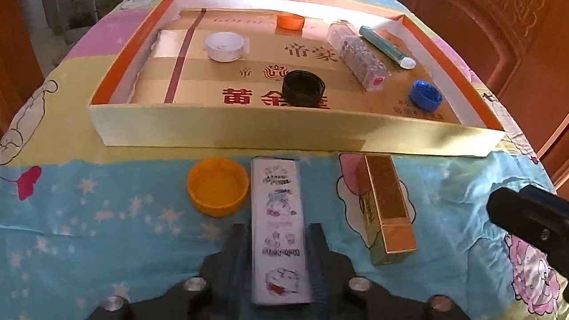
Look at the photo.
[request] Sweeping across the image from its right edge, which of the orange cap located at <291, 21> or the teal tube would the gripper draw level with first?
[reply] the teal tube
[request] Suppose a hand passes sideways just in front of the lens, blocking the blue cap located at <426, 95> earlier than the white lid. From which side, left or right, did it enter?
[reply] right
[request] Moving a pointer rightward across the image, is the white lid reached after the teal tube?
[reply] no
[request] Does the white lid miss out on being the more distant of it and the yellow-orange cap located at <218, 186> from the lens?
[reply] no
